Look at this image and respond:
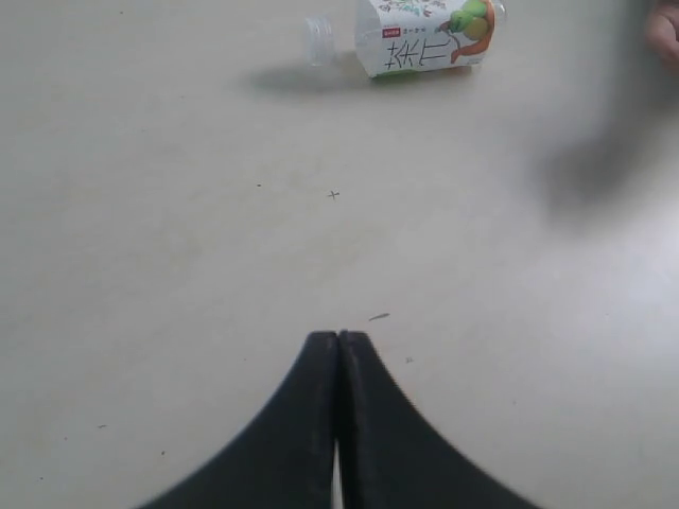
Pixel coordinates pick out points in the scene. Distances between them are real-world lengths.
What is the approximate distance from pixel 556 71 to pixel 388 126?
200mm

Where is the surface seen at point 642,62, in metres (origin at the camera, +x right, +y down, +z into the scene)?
(0.314, -0.174, 0.544)

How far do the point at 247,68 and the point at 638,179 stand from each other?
0.348 m

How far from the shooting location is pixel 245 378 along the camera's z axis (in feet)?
0.973

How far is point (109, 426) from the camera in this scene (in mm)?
274

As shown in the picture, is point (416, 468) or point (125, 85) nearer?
point (416, 468)

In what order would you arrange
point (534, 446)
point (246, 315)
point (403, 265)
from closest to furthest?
point (534, 446) < point (246, 315) < point (403, 265)

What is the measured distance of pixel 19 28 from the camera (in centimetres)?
48.7

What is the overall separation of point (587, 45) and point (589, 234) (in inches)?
10.69

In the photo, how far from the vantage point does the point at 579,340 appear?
1.086ft

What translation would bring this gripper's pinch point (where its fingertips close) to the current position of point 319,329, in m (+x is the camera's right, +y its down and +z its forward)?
(-0.013, 0.028, 0.200)

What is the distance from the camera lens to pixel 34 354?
0.294 metres

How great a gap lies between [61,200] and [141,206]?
54 millimetres

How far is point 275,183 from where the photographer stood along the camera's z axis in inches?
15.47

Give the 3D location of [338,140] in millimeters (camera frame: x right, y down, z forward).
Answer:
(1, -75, 430)

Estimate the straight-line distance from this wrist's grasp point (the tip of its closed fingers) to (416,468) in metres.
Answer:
0.053

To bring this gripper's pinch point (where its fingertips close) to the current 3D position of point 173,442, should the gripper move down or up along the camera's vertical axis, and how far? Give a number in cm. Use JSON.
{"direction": "down", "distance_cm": 7.7}

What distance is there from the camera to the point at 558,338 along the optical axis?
33.1 centimetres

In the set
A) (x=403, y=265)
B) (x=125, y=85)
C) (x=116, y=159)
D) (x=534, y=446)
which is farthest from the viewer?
(x=125, y=85)

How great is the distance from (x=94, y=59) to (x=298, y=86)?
0.595ft

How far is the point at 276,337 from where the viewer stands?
31.4 centimetres

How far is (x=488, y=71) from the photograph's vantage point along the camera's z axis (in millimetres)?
510

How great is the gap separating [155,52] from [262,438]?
18.80 inches

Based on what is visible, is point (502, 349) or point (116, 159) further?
point (116, 159)

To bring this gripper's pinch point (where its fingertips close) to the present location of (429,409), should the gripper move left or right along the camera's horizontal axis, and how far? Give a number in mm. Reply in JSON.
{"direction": "right", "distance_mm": 50}

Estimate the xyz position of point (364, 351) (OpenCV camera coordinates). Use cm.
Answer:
(0.5, 2.4, 10.5)

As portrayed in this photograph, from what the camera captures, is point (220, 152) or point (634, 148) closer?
point (220, 152)
